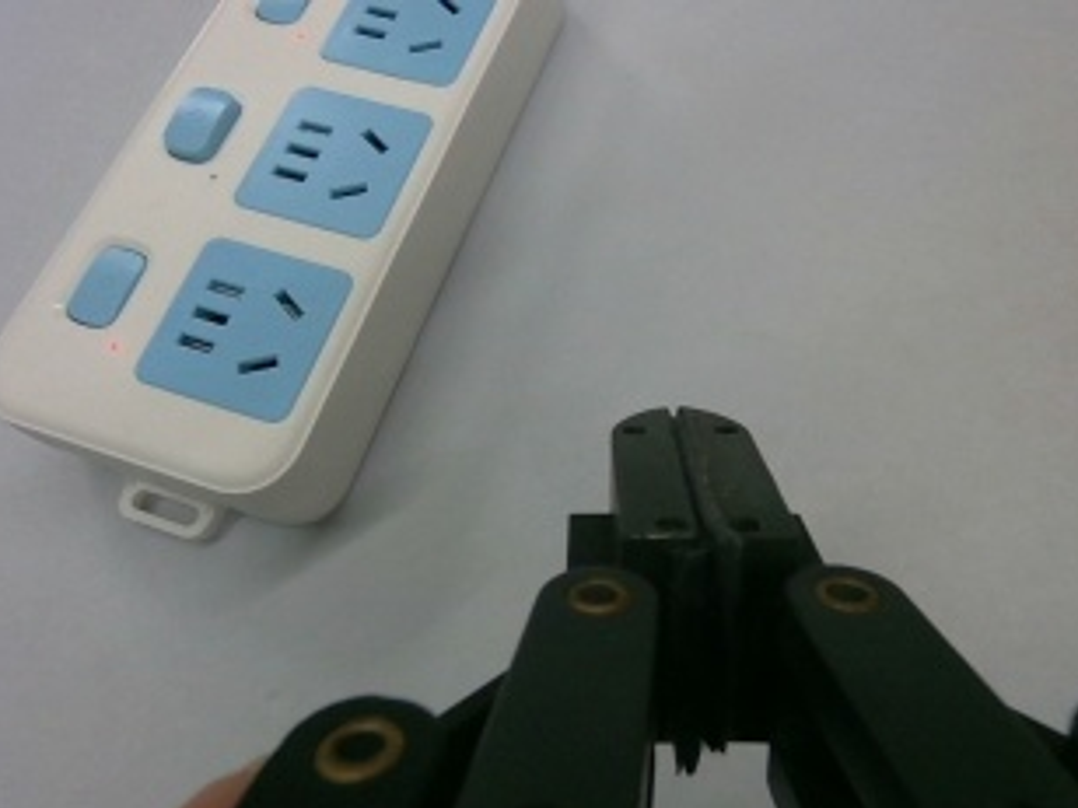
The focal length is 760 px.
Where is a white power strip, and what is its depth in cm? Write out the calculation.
Pixel: (201, 351)
Edges: (119, 157), (431, 299)
Apparent size = √((431 − 119)² + (299 − 157)²) = 343 px
Physical size ≈ 7.4 cm
Depth = focal length × physical size / apparent size = 760 × 7.4 / 343 = 16.4 cm
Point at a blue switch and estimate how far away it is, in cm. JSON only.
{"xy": [201, 120], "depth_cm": 16.6}
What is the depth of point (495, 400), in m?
0.176
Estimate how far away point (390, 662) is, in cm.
15.5
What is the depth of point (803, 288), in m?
0.184
